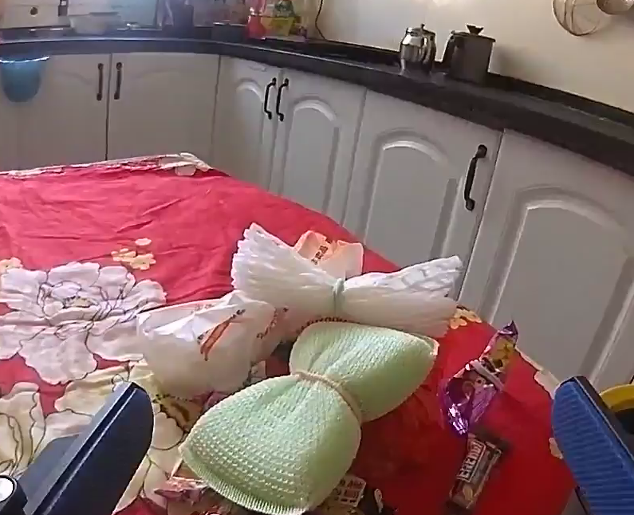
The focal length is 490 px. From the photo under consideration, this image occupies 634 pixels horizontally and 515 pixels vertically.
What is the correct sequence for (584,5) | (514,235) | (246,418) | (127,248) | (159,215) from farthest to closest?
(584,5)
(514,235)
(159,215)
(127,248)
(246,418)

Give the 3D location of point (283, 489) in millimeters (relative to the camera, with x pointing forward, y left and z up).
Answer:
(187, 15, -96)

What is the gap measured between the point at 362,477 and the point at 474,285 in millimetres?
736

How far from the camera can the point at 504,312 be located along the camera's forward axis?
878mm

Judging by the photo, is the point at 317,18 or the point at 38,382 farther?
the point at 317,18

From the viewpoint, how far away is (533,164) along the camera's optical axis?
77.9 centimetres

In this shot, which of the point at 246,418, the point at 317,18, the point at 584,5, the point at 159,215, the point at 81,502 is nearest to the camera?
the point at 81,502

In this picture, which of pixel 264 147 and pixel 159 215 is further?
pixel 264 147

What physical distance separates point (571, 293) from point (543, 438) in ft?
1.73

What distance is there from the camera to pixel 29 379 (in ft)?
0.91

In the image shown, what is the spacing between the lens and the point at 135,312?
36.9 centimetres

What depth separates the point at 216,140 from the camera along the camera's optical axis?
5.881 ft

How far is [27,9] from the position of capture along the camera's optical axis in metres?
1.62

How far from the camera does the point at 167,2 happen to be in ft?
6.26

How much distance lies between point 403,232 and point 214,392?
2.749 feet

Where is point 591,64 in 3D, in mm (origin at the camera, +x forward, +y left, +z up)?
(1133, -753, 538)

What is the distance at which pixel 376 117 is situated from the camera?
108.9 cm

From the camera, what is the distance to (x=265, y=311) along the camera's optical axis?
30.4 centimetres

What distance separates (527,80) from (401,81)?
0.58m

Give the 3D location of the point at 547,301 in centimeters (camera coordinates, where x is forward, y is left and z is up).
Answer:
(79.5, -40.4, -7.8)

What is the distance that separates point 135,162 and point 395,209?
585 mm

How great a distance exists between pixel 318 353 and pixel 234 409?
0.06 meters

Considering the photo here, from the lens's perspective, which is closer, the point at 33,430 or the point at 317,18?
the point at 33,430
